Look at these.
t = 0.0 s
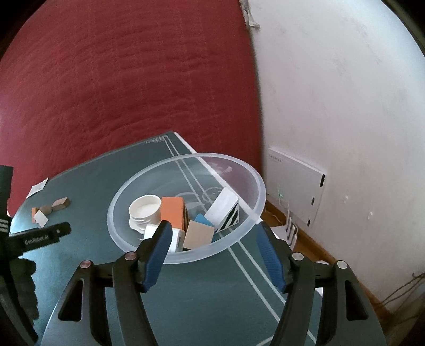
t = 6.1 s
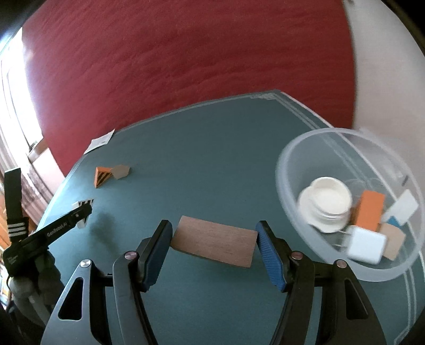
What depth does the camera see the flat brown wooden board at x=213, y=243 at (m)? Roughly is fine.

0.11 metres

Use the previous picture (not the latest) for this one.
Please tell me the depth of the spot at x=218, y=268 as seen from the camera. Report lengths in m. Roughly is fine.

0.15 metres

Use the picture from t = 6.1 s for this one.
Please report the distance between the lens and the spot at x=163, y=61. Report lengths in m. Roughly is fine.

0.45 metres

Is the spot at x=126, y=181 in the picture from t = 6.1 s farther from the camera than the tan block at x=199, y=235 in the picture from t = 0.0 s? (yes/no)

Yes

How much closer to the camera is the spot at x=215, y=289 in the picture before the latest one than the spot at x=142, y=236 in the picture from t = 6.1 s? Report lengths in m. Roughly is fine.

0.05 metres

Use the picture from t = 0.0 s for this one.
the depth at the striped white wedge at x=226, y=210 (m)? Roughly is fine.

0.18 metres

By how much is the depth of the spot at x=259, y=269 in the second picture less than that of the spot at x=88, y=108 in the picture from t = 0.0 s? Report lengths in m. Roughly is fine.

0.36 metres

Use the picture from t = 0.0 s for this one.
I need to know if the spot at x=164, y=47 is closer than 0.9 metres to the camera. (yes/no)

Yes

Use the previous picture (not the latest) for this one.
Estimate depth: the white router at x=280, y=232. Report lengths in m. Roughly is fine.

0.93 metres

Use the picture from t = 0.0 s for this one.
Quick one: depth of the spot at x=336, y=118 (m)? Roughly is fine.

0.46 metres

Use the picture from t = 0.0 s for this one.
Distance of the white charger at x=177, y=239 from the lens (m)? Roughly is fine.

0.16 metres

